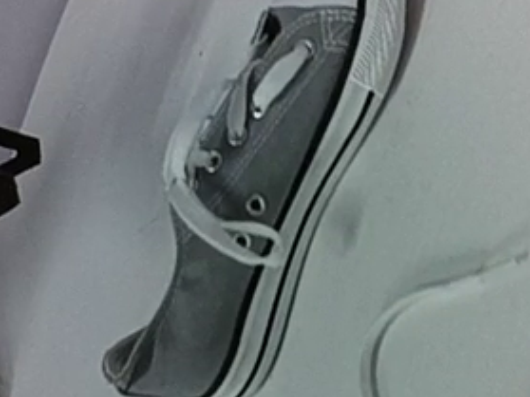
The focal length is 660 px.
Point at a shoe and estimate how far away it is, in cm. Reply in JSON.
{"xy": [253, 173], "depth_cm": 28.1}
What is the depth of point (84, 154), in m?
0.51
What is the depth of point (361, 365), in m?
0.28
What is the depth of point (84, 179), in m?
0.50
